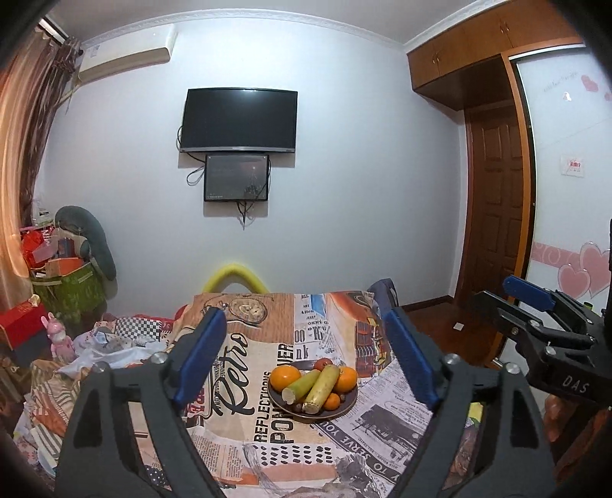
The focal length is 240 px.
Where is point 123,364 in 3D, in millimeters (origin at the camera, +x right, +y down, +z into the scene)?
(-546, 351, 474)

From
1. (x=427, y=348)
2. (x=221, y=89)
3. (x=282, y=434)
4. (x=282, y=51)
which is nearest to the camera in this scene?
(x=427, y=348)

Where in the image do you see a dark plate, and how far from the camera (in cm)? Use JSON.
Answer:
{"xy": [348, 401], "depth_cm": 40.0}

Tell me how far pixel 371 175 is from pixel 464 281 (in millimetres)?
1434

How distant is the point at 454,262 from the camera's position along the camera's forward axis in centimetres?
206.8

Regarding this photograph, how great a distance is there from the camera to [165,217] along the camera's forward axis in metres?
1.298

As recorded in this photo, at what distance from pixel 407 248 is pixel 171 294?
1.849 m

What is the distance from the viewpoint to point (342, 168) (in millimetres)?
1567

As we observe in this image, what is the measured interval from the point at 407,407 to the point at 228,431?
14.15 inches

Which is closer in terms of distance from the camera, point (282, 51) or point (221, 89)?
point (221, 89)

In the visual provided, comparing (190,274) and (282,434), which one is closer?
(282,434)

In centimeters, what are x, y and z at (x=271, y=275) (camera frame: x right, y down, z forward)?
(-24.1, 19.2, 156.9)

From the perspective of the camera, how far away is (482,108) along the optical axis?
146.5cm

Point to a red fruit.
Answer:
(323, 363)

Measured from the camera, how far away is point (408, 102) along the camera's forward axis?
1.611 metres

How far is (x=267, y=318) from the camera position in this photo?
0.729 meters

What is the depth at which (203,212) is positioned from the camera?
4.495 ft

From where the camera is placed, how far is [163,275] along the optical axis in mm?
1352

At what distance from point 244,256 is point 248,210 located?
29.8 centimetres

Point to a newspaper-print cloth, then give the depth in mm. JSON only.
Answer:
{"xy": [245, 402], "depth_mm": 391}
